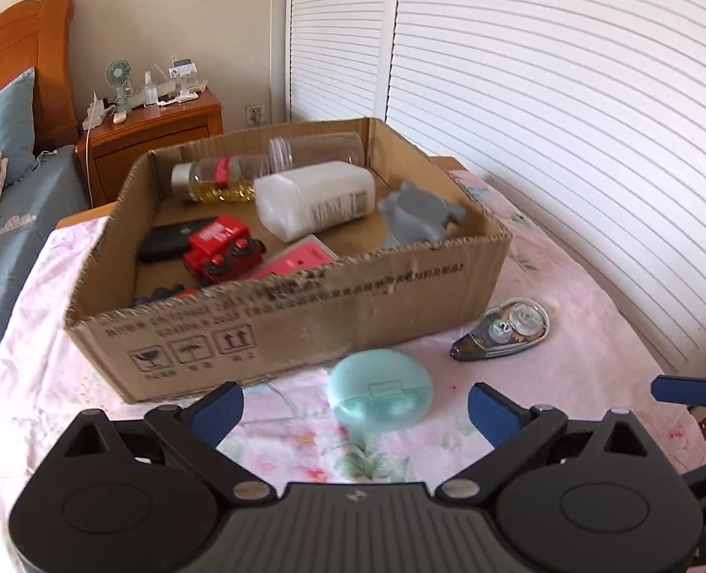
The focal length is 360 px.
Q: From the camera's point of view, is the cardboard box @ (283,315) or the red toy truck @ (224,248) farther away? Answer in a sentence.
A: I think the red toy truck.
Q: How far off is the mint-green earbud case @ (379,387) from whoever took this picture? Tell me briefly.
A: 18.4 centimetres, roughly.
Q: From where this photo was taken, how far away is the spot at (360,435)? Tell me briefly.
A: Approximately 18.4 centimetres.
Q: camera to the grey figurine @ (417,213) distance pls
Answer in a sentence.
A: That's 18.8 centimetres.
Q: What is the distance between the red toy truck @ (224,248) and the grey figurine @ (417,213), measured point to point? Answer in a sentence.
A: They're about 12.8 centimetres apart.
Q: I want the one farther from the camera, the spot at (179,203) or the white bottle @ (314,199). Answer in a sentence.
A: The farther one is the spot at (179,203).
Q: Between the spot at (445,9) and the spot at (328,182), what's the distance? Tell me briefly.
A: Just about 48.9 centimetres.
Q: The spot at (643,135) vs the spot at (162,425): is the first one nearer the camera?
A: Nope
